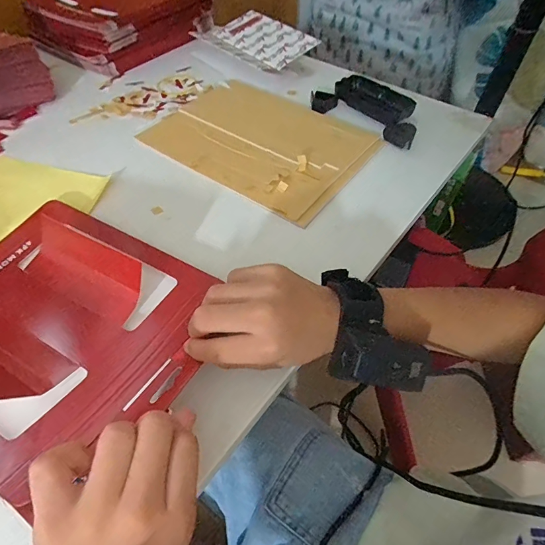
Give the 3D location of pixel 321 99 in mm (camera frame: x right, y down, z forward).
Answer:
(69, -246, 525)

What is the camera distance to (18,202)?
15.56 inches

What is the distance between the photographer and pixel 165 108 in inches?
20.25

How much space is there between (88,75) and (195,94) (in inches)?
6.78

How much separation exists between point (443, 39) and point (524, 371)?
1220 millimetres

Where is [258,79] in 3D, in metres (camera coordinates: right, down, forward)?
(-0.020, -0.284, 0.541)

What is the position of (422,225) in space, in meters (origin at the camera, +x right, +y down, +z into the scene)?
(0.354, -0.111, 0.867)

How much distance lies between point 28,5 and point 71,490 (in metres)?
0.723

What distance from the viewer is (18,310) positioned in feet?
0.978

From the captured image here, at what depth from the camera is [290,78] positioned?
1.813ft

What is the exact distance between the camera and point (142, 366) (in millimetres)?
264

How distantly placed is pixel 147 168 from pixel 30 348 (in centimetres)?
24.1

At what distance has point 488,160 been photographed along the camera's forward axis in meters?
1.257

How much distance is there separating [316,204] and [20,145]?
37.5 cm

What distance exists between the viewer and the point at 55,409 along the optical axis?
243mm

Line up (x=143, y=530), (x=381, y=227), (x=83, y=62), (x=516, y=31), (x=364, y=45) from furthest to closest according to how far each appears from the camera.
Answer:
(x=364, y=45)
(x=516, y=31)
(x=83, y=62)
(x=381, y=227)
(x=143, y=530)

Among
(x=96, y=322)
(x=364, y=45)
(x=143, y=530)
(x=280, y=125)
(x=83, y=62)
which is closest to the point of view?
(x=143, y=530)

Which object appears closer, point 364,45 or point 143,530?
point 143,530

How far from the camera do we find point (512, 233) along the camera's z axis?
1.070 m

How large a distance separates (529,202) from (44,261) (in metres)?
1.524

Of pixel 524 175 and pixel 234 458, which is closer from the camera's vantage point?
pixel 234 458

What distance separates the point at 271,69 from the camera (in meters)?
0.533

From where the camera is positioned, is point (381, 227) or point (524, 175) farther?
point (524, 175)
